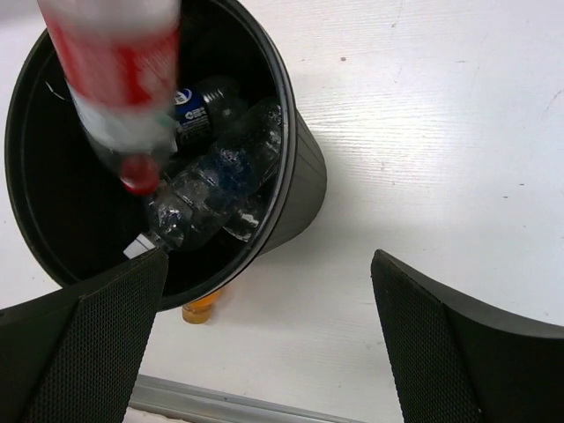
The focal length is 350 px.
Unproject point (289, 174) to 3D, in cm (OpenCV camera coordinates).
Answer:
(0.4, -2.5, 20.8)

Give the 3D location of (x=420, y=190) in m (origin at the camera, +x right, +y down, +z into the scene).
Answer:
(0.172, -0.032, 0.428)

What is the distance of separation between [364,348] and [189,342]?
10.31 inches

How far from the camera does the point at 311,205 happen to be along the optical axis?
0.393 m

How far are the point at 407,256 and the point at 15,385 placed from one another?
16.58 inches

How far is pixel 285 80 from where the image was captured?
0.205 meters

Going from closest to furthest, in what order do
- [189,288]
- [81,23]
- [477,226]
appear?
[81,23] < [189,288] < [477,226]

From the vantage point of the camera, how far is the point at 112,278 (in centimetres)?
10.8

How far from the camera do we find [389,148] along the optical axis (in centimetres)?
43.9

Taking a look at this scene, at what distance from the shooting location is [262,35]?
0.206 meters

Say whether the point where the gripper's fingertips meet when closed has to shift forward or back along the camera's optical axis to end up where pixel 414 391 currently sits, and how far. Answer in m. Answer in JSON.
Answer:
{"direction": "back", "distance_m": 0.051}

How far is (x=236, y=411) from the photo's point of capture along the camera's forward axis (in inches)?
19.86

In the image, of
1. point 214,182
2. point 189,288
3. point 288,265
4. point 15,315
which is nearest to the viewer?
point 15,315

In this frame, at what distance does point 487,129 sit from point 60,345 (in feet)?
1.509

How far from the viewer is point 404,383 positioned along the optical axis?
10.8cm

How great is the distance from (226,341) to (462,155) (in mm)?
408

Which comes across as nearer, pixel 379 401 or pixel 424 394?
pixel 424 394

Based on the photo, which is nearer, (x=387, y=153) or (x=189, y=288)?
(x=189, y=288)

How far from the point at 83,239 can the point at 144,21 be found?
0.200 m

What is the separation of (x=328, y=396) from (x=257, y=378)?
0.103m

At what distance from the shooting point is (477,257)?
1.343 feet

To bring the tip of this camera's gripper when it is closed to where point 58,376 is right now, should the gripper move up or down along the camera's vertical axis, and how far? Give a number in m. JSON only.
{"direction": "down", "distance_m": 0.021}

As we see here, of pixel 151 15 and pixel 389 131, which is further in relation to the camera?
pixel 389 131

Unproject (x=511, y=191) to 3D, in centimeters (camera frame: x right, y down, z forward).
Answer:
(26.7, -2.9, 39.8)

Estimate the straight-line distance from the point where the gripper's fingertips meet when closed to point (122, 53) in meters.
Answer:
0.131

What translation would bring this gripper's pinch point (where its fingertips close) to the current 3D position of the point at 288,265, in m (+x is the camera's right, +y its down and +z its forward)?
(0.015, 0.051, 0.330)

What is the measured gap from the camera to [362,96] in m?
0.449
